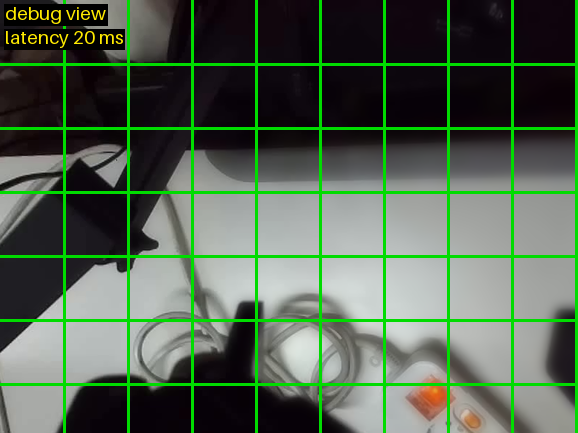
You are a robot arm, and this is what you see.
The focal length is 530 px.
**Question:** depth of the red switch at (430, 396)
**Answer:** 511 mm

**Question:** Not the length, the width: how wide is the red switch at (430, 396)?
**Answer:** 38 mm

